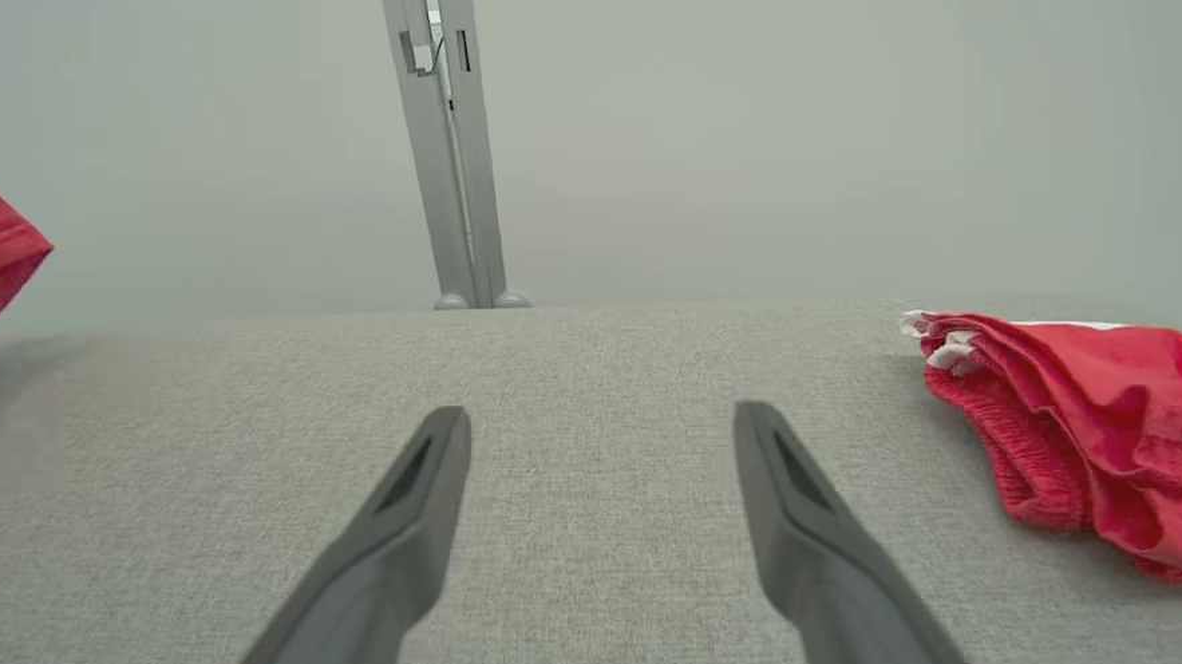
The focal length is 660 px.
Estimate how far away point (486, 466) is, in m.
0.284
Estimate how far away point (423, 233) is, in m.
0.707
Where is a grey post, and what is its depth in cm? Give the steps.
Pixel: (437, 91)
Edges: (403, 104), (484, 92)
Apparent size = √((484 - 403)² + (104 - 92)²) = 82 px
Physical size ≈ 8.0 cm
Depth = focal length · physical size / apparent size = 660 · 8.0 / 82 = 64.4 cm
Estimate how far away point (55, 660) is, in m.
0.215
